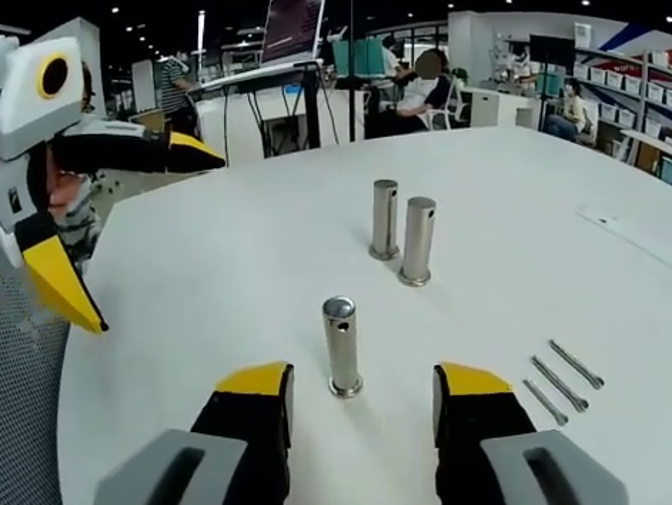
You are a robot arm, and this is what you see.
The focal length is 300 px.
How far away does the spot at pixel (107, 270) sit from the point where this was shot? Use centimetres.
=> 25
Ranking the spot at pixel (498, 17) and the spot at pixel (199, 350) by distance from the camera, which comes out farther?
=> spot at pixel (498, 17)
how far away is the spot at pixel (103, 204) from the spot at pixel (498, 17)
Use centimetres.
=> 694
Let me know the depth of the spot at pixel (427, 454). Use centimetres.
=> 12
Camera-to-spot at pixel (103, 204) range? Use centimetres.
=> 242
